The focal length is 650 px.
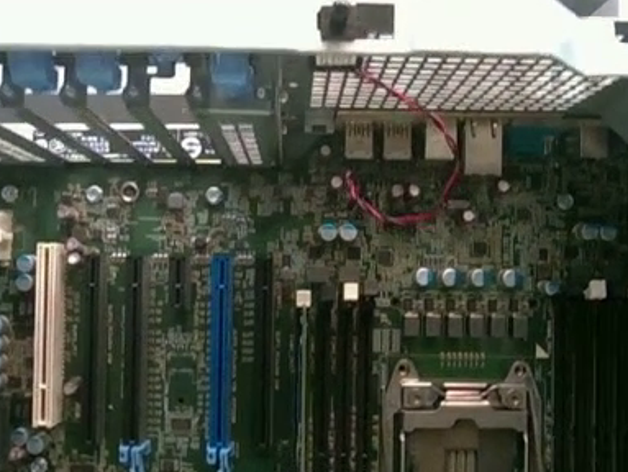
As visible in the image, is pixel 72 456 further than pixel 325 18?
Yes

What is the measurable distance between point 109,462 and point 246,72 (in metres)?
0.208

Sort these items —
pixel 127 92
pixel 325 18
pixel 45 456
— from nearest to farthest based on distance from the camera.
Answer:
pixel 325 18
pixel 127 92
pixel 45 456

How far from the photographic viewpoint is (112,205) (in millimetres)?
314

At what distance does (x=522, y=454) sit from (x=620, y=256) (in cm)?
10.8

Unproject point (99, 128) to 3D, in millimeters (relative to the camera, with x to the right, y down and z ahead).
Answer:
(-80, -40, 238)

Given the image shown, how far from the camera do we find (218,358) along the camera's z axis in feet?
0.996

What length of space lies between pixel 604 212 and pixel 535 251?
0.039 m

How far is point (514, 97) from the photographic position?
26.8 cm

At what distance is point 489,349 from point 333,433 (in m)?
0.086

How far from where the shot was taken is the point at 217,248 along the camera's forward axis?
0.314m

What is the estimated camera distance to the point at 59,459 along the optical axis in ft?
0.998

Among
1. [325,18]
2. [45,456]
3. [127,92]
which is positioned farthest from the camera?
[45,456]

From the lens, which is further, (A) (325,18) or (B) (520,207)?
(B) (520,207)

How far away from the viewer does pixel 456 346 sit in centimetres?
31.5

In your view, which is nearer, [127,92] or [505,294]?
[127,92]

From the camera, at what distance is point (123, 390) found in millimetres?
304

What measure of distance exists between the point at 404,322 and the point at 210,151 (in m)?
0.120

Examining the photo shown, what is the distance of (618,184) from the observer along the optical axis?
1.062 feet

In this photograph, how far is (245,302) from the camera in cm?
31.2

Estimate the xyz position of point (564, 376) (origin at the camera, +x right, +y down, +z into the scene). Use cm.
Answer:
(12.1, 6.8, 31.4)

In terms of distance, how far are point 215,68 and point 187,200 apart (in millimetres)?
127

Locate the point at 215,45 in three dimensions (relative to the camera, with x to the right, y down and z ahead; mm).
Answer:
(-25, -49, 167)
